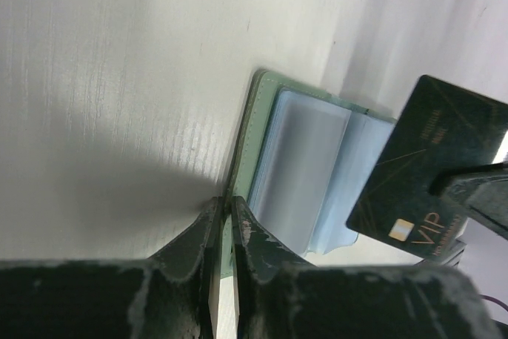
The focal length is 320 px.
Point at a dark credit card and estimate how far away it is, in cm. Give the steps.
Location: (454, 127)
Endpoints: (398, 248), (476, 94)
Apparent span = √((476 − 398)² + (248 − 94)²) = 173 px
True span ≈ 8.1 cm
Depth = focal length × true span ÷ apparent span = 320 × 8.1 ÷ 173 = 15.0 cm
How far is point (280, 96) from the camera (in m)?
0.143
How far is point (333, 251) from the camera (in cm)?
24.2
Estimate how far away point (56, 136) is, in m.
0.095
